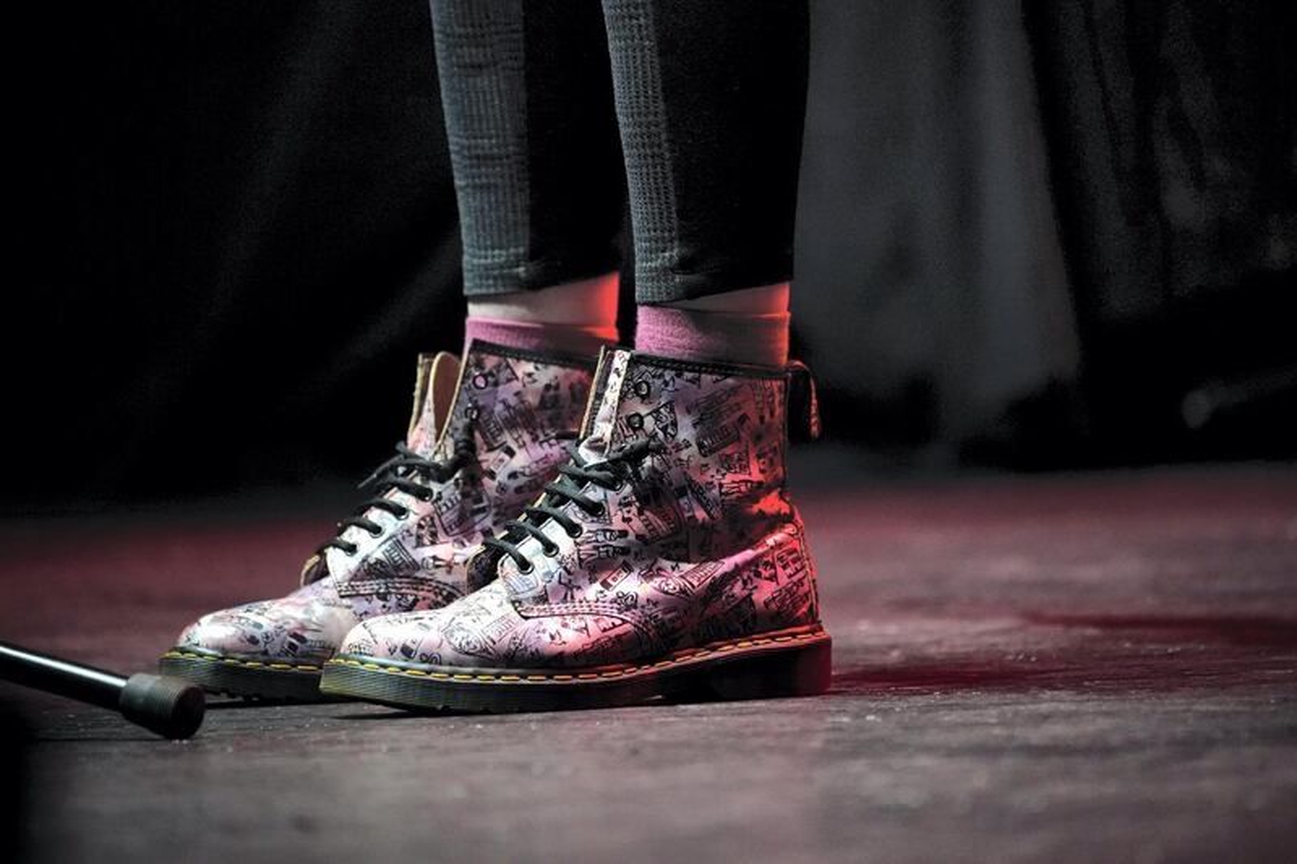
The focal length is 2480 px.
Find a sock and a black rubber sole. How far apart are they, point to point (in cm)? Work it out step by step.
Sock: pixel (720, 328), depth: about 139.7 cm
Black rubber sole: pixel (597, 686), depth: about 133.5 cm
Offset across the image: about 20.7 cm
Depth offset = 139.7 - 133.5 = 6.2 cm
Total distance = sqrt(offset across the image^2 + depth offset^2) = sqrt(20.7^2 + 6.2^2) = 21.6 cm
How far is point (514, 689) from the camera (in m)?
1.32
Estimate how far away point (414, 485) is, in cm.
148.2
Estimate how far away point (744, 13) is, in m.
1.35
